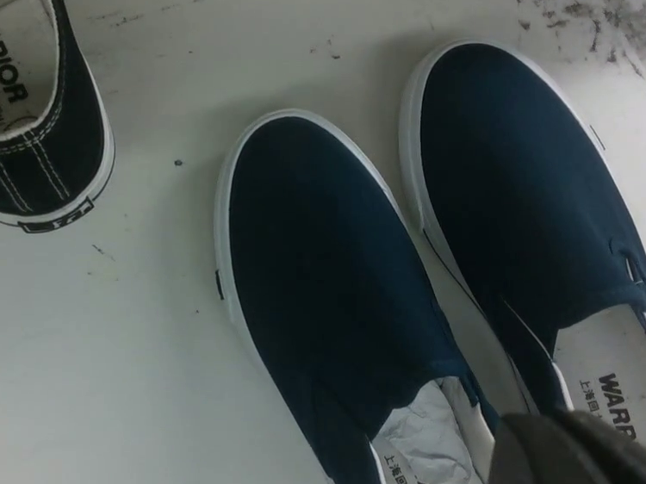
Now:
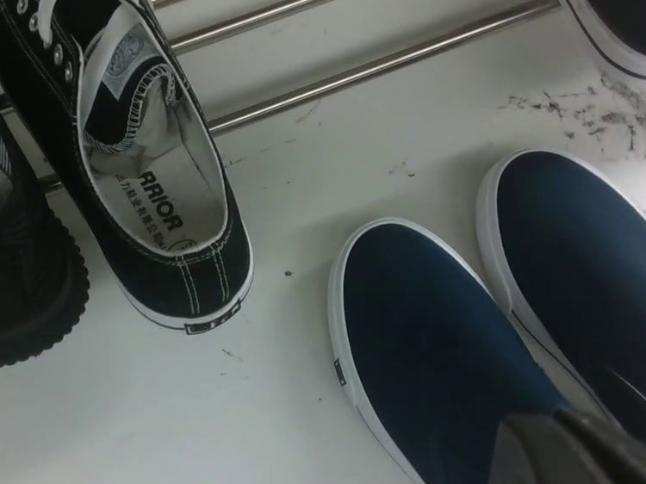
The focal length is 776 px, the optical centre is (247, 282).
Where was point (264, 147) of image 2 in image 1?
[170, 6]
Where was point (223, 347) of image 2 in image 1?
[94, 243]
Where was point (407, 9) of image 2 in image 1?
out of view
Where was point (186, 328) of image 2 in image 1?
[22, 226]
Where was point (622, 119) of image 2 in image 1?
[588, 12]
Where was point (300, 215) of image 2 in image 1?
[201, 94]
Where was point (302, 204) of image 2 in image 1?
[206, 81]
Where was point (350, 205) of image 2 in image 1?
[261, 87]
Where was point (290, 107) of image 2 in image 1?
out of view
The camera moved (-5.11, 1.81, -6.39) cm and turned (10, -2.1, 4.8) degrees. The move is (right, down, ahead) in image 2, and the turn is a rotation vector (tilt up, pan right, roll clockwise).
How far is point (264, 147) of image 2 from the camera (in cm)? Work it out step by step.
Same point in image 1: (170, 6)
Lens distortion: small
Without the rotation = (170, 6) rotated by (-10, 2.1, -4.8) degrees = (185, 157)
Parallax in x = 185 - 264 = -79 px
Pixels from centre = 185 - 247 = -62 px
Depth = (focal length * move right - pixels from centre * move ahead) / parallax = (776 * (-5.11) - (-62) * (-6.39)) / (-79) = (-3965.36 - 396.18) / (-79) = -4361.54 / (-79) = 55.2 cm
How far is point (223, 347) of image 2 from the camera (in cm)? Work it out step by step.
Same point in image 1: (94, 243)
Lens distortion: small
Without the rotation = (94, 243) rotated by (-10, 2.1, -4.8) degrees = (125, 390)
Parallax in x = 125 - 223 = -98 px
Pixels from centre = 125 - 247 = -122 px
Depth = (focal length * move right - pixels from centre * move ahead) / parallax = (776 * (-5.11) - (-122) * (-6.39)) / (-98) = (-3965.36 - 779.58) / (-98) = -4744.94 / (-98) = 48.4 cm
